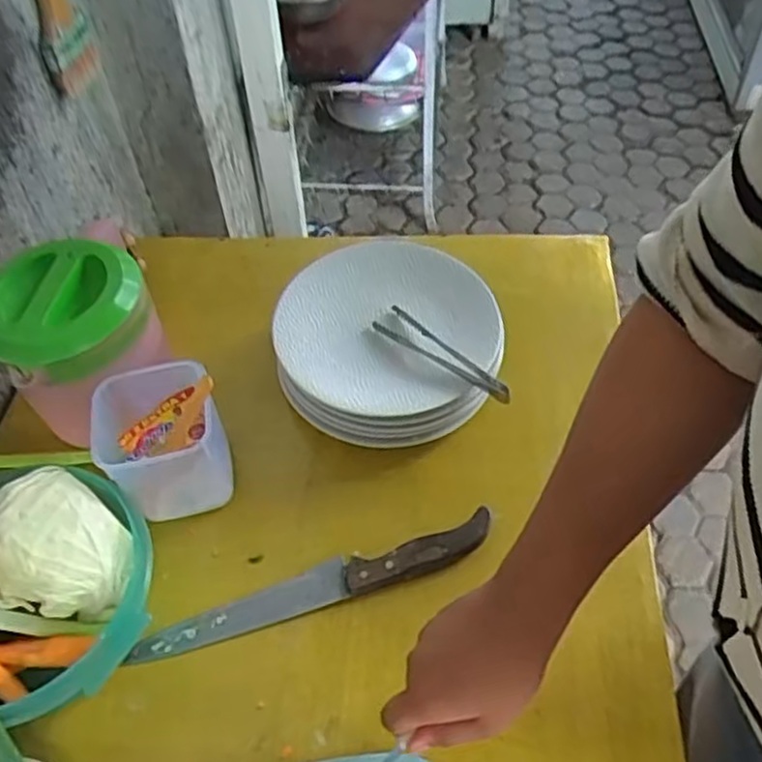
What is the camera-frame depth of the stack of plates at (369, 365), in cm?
69.5
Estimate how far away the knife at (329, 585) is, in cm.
58.0
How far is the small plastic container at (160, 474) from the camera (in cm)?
61.4
